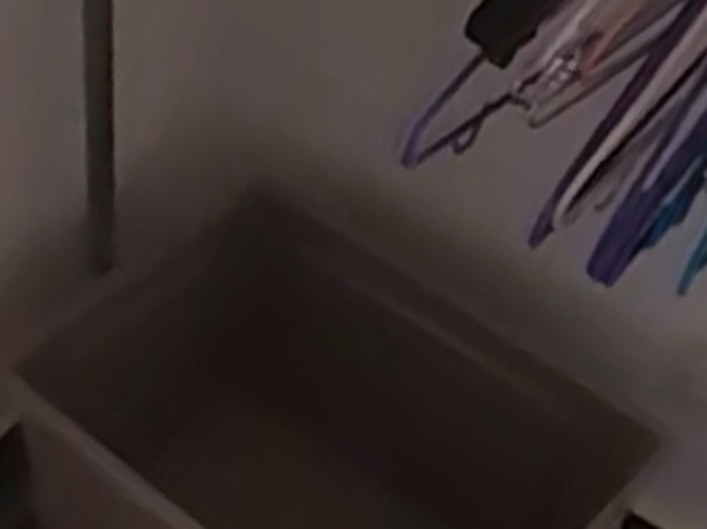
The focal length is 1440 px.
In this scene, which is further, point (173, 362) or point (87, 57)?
point (173, 362)

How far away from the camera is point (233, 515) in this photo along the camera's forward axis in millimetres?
1339

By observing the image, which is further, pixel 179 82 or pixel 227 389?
pixel 227 389

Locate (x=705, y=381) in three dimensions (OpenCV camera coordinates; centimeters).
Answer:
(31.8, 10.6, 132.8)

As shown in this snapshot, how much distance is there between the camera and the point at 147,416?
1.338 meters

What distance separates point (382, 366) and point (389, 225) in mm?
132

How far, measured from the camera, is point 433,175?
1.330 m

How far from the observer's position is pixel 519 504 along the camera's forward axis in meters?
1.299

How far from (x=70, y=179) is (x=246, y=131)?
0.169 metres

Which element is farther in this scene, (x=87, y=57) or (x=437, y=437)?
(x=437, y=437)

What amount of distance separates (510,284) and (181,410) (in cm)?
33.3

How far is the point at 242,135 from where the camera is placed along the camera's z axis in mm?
1288

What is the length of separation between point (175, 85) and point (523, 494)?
0.476 meters

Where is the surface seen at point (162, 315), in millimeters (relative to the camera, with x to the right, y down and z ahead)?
(-178, 48, 1333)

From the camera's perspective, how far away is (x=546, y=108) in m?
0.771

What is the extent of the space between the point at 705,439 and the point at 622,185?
0.655 m

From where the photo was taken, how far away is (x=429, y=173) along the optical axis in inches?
52.38

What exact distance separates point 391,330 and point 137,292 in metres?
0.239

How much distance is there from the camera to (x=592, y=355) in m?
1.364

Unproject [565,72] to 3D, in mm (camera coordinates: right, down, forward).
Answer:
(105, -95, 737)

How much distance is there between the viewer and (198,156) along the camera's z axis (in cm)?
127.2
